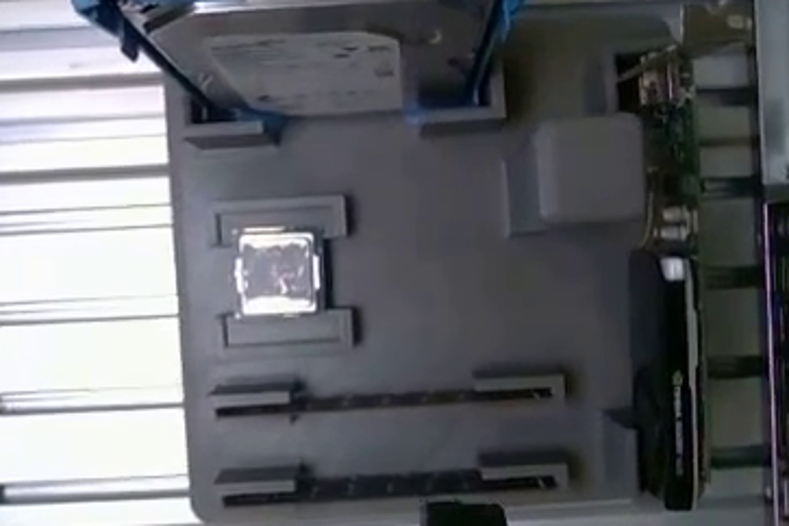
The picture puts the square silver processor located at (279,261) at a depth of 35.2 cm.
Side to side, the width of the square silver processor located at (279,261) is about 3.5 cm.
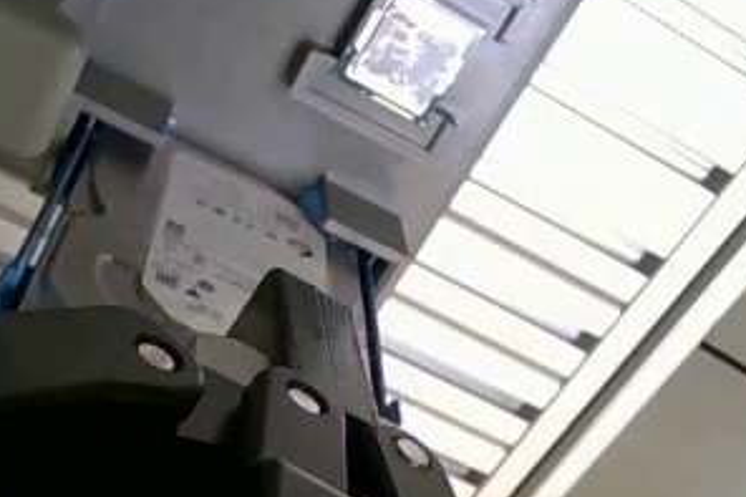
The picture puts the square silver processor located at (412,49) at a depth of 32.7 cm.
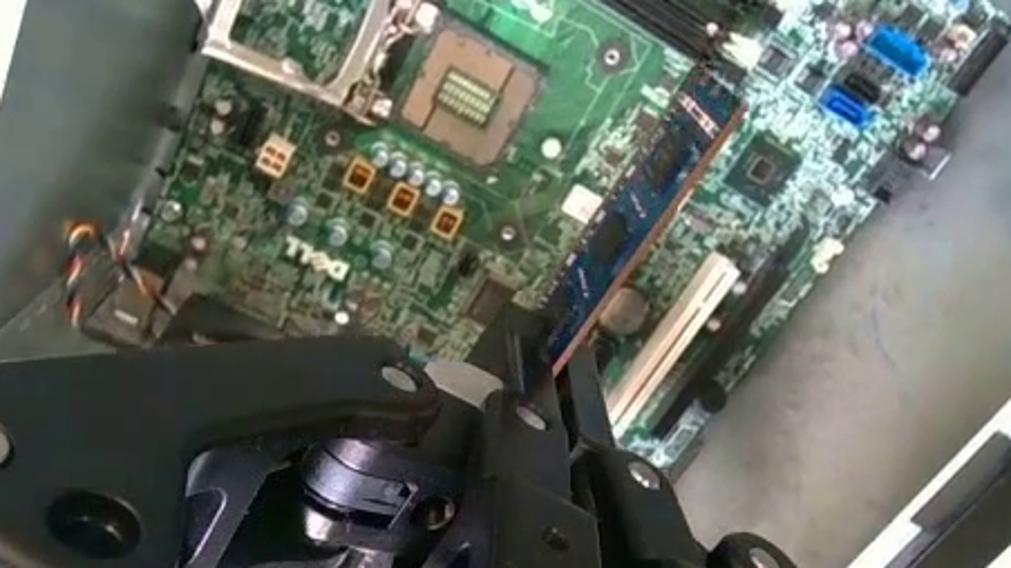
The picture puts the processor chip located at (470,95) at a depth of 32.1 cm.
